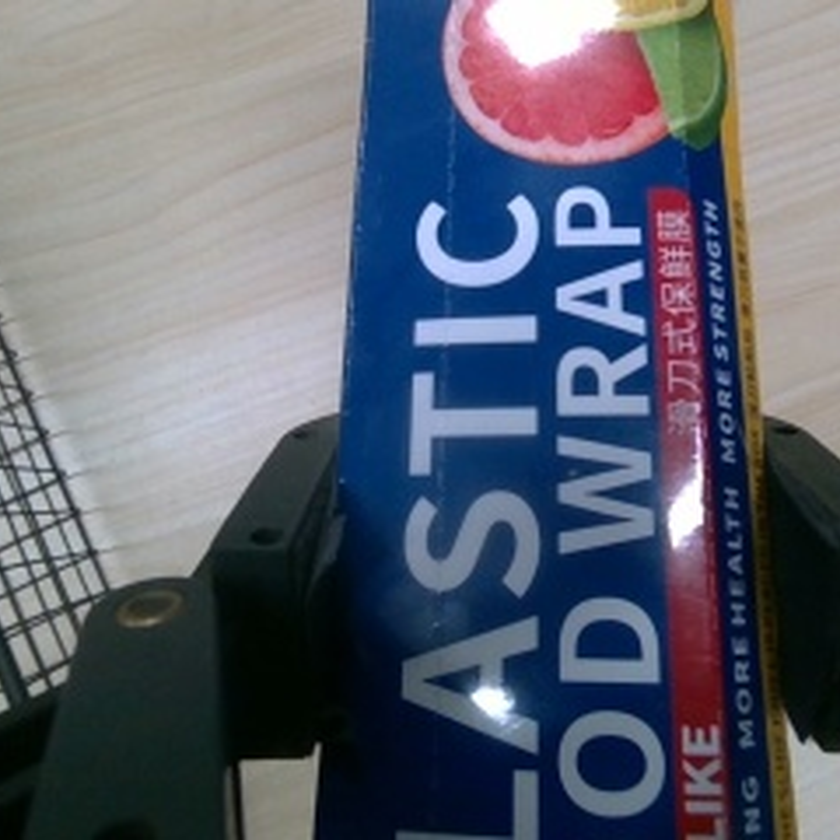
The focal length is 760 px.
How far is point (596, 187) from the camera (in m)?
0.092
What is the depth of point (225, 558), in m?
0.072
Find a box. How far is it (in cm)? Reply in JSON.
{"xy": [561, 673], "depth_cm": 7.8}
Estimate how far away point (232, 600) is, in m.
0.073
